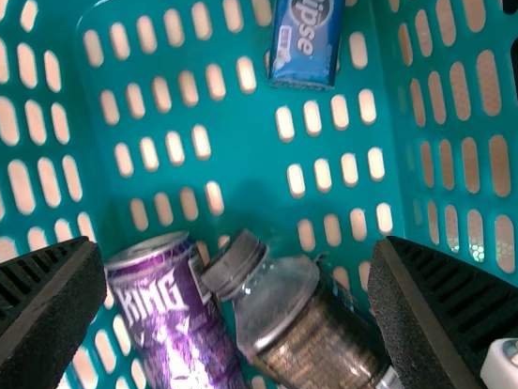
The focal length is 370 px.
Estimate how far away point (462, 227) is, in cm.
18.6
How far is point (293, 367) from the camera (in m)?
0.193
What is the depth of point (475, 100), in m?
0.157
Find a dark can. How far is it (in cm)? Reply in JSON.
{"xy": [175, 326], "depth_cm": 20.6}
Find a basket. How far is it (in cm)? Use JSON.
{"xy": [126, 121], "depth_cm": 24.1}
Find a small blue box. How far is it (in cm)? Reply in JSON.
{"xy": [307, 21], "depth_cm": 20.6}
